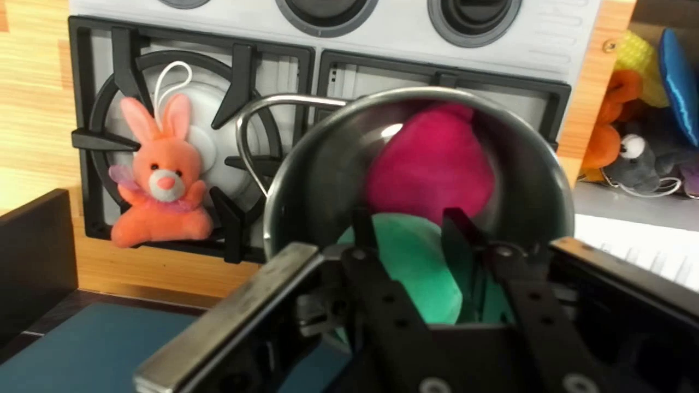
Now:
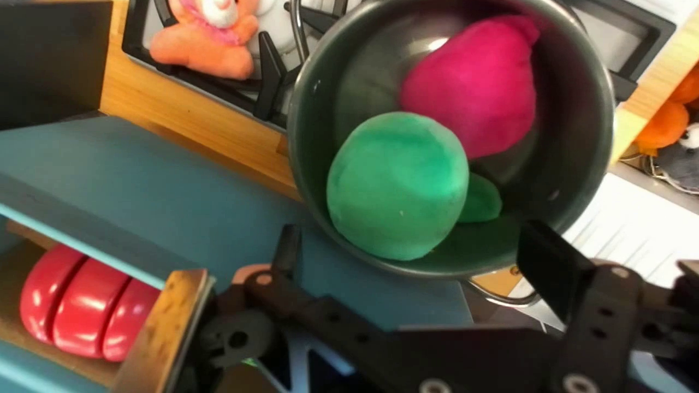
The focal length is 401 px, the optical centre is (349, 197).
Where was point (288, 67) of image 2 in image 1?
[246, 209]
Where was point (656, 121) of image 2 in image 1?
[592, 147]
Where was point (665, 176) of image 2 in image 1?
[620, 185]
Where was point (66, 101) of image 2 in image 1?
[44, 297]
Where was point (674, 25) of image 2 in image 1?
[568, 85]
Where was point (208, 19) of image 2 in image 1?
[158, 198]
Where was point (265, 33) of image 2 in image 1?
[215, 188]
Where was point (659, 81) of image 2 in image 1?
[578, 125]
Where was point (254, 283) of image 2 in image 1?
on the gripper
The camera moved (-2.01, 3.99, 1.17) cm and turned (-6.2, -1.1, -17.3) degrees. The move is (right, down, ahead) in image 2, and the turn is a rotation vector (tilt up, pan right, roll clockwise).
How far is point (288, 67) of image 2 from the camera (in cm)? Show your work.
Match in image 1: (246, 209)
Lens distortion: small
Without the rotation = (246, 209) rotated by (6.2, 1.1, 17.3) degrees = (261, 136)
Disparity in y = 136 - 67 = 69 px
Pixels from centre = 136 - 197 = -61 px
Depth = (focal length × move down - pixels from centre × move ahead) / disparity = (401 × 3.99 - (-61) × 1.17) / 69 = (1599.99 - (-71.37)) / 69 = 1671.36 / 69 = 24.2 cm
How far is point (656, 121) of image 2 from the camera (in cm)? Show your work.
Match in image 1: (592, 147)
Lens distortion: small
Without the rotation = (592, 147) rotated by (6.2, 1.1, 17.3) degrees = (615, 180)
Disparity in y = 180 - 121 = 59 px
Pixels from centre = 180 - 197 = -17 px
Depth = (focal length × move down - pixels from centre × move ahead) / disparity = (401 × 3.99 - (-17) × 1.17) / 59 = (1599.99 - (-19.89)) / 59 = 1619.88 / 59 = 27.5 cm
